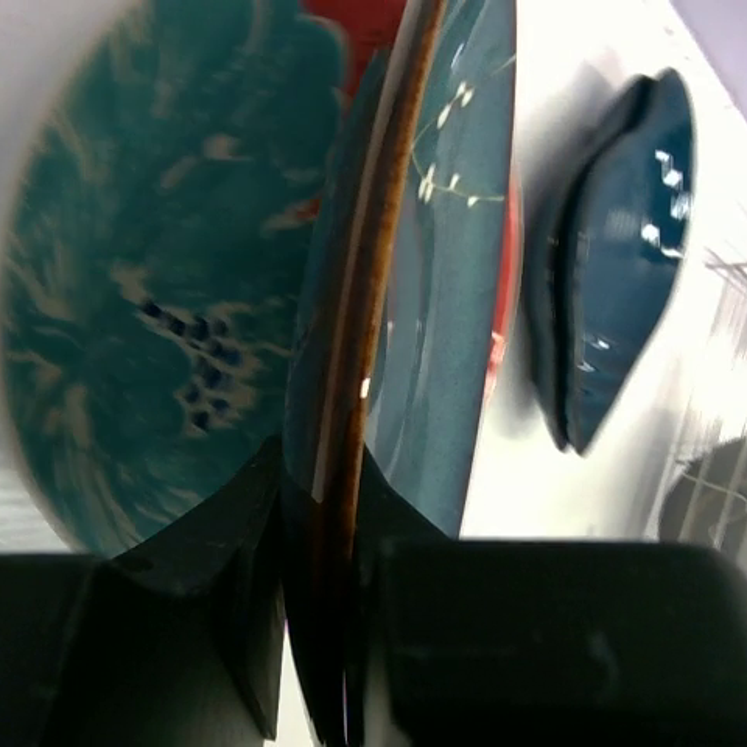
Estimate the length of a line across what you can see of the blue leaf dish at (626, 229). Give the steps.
Real size ≈ 18.4 cm
Edge pixels: (596, 434), (645, 109)
Apparent size = √((645 - 596)² + (434 - 109)²) = 329 px
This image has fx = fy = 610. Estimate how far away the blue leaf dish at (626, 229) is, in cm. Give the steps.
Distance = focal length · real size / apparent size = 610 · 18.4 / 329 = 34.1 cm
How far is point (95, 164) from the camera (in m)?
0.164
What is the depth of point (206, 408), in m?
0.184
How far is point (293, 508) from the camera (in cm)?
9.9
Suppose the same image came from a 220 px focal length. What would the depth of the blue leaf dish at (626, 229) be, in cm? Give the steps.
Distance = focal length · real size / apparent size = 220 · 18.4 / 329 = 12.3 cm
